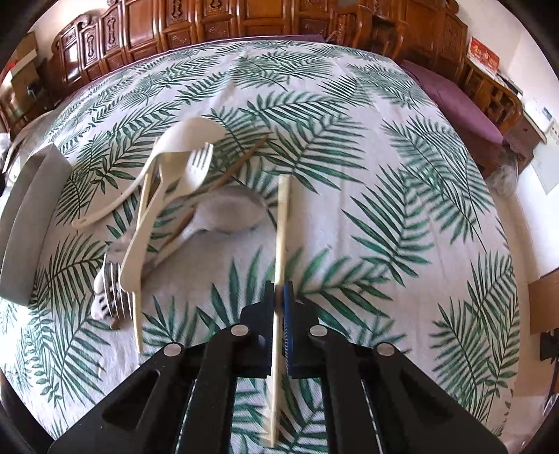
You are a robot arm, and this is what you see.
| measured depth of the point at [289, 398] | 4.0 in. |
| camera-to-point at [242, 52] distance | 12.3 in. |
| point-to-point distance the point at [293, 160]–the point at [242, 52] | 13.6 in. |
